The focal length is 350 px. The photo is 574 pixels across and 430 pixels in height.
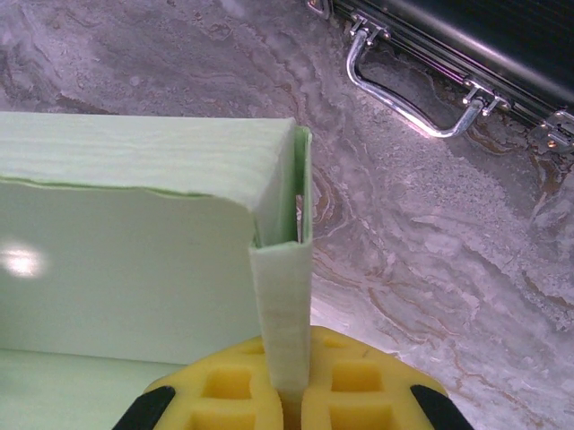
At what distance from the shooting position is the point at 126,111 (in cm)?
33.0

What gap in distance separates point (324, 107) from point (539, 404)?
10.14 inches

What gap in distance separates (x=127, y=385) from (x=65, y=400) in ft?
0.078

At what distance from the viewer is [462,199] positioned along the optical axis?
252 mm

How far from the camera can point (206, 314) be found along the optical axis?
0.406ft

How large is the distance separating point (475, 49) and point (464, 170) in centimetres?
8.3

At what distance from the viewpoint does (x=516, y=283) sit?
0.782ft

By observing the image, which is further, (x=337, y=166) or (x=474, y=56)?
(x=337, y=166)

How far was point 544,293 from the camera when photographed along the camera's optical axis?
9.20 inches

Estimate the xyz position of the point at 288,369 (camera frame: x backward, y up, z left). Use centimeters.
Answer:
(-6.1, -2.7, 0.0)

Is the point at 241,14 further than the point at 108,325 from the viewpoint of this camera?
Yes

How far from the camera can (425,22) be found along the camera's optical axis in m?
0.217

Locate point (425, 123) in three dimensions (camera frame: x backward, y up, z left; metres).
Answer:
(-0.255, 0.067, -0.100)

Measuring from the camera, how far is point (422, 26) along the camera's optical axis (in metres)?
0.220

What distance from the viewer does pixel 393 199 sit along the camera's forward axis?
10.39 inches

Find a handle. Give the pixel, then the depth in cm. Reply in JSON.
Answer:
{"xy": [408, 103], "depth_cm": 25.8}

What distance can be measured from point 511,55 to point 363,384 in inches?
8.34

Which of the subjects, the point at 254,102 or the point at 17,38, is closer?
the point at 254,102
